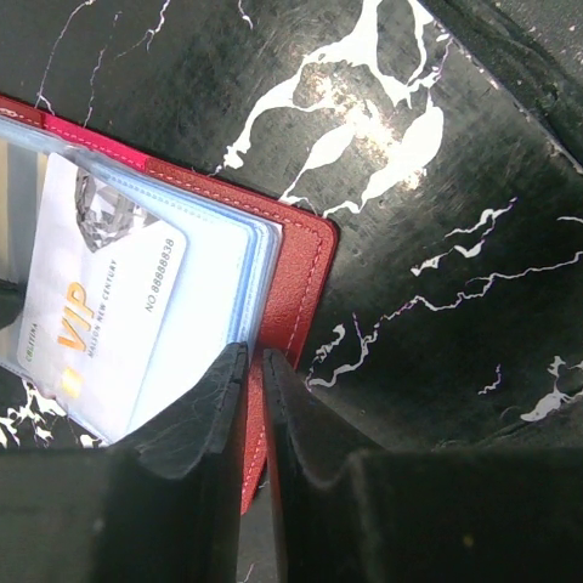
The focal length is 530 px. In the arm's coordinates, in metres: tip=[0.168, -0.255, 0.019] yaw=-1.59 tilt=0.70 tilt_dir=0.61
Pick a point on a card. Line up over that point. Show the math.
Card: pixel (108, 255)
Where the gripper would land: (263, 349)
Offset right in the image ≈ -0.046 m
Offset up in the image ≈ 0.025 m
Image right, in the arm's axes = (cos(yaw), sin(yaw)) = (cos(-1.59), sin(-1.59)) = (-0.019, -1.000)
Image up, in the arm's axes = (-sin(yaw), cos(yaw)) = (1.000, -0.019)
Move = offset right × image right + offset up × image up = -0.046 × (-0.019, -1.000) + 0.025 × (1.000, -0.019) = (0.026, 0.046) m
New position = tip + move = (0.168, -0.255) + (0.026, 0.046) = (0.194, -0.209) m
Length of the move = √(0.026² + 0.046²) = 0.053 m
Already lined up (within 0.02 m)? 0.053 ≥ 0.02, so no
